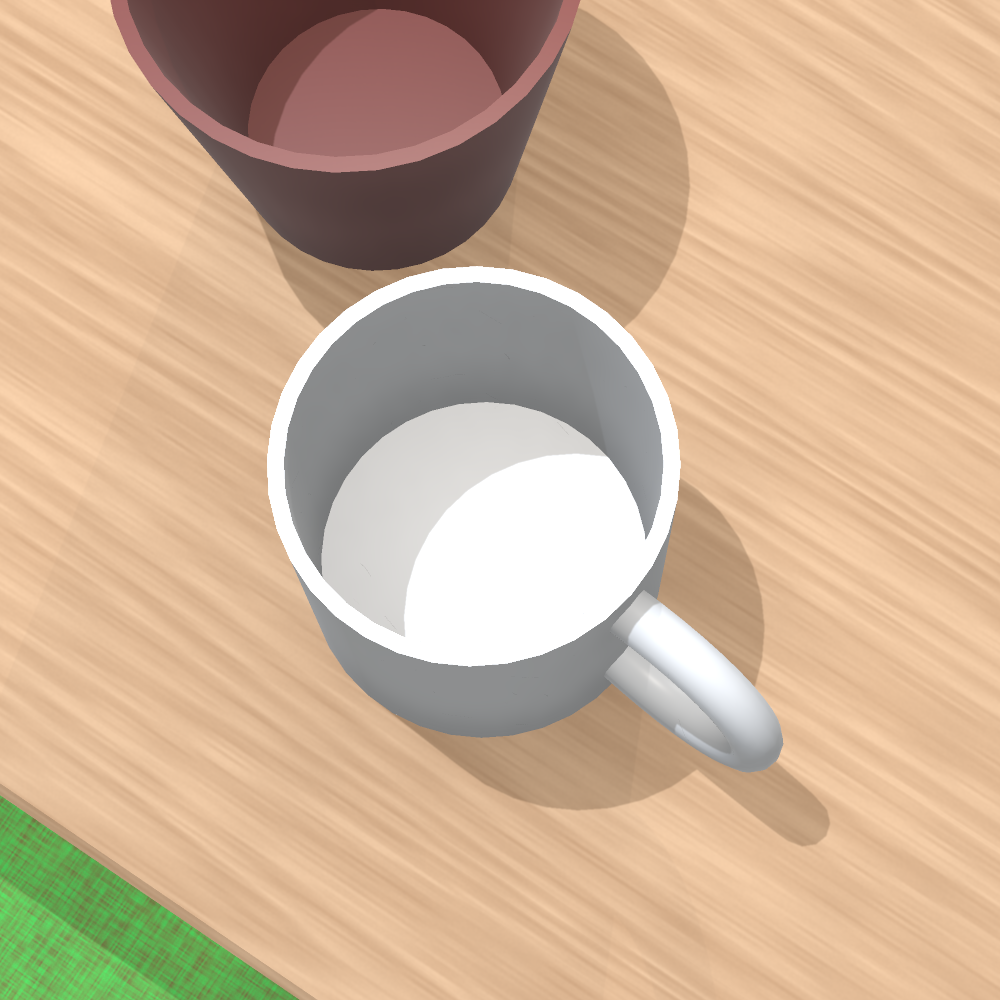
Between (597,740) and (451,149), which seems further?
(597,740)

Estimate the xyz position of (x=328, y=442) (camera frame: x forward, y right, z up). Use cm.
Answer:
(49.8, -3.4, 1.1)

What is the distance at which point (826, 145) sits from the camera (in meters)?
0.552

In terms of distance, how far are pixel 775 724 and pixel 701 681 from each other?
0.78 inches

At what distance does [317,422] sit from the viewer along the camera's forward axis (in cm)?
48.1

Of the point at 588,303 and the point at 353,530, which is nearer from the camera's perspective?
the point at 588,303

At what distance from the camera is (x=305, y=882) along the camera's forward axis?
20.28 inches

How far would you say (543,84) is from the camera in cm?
47.0

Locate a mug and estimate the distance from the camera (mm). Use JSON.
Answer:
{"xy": [497, 514], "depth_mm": 529}

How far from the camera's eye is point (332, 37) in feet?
1.823

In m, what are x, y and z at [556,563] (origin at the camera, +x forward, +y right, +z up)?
(0.526, 0.012, -0.013)

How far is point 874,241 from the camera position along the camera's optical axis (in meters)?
0.546

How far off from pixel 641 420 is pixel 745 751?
6.4 centimetres

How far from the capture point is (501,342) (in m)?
0.494

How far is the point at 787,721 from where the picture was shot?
521mm

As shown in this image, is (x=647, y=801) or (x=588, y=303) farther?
(x=647, y=801)

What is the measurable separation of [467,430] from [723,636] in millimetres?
68

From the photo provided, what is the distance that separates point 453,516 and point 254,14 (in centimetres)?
11.4
